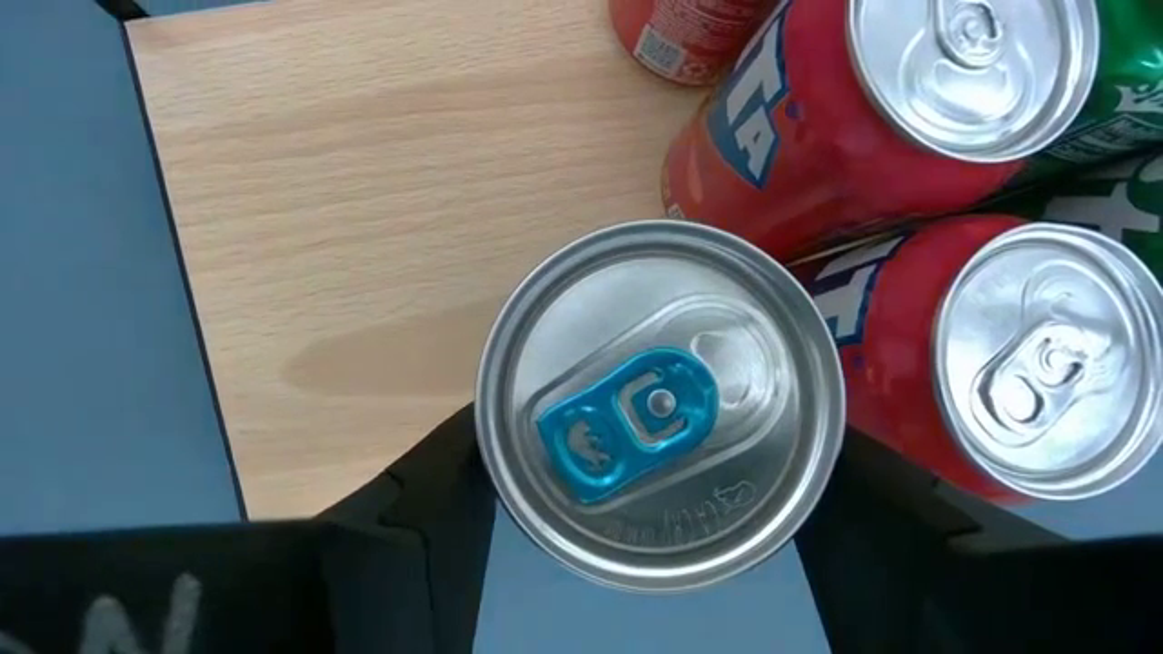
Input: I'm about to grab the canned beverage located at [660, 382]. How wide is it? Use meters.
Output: 0.054 m
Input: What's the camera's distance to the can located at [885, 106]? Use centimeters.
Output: 11.4 cm
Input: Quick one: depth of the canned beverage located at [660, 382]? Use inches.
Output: 3.5 in
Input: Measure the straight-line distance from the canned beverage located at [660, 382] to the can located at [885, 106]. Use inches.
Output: 2.9 in
